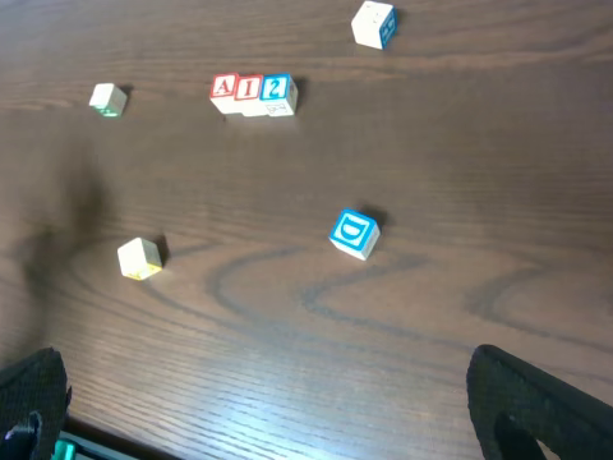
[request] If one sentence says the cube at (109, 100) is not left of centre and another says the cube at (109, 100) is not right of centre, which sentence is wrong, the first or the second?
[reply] the first
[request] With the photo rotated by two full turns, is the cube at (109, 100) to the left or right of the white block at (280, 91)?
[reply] left
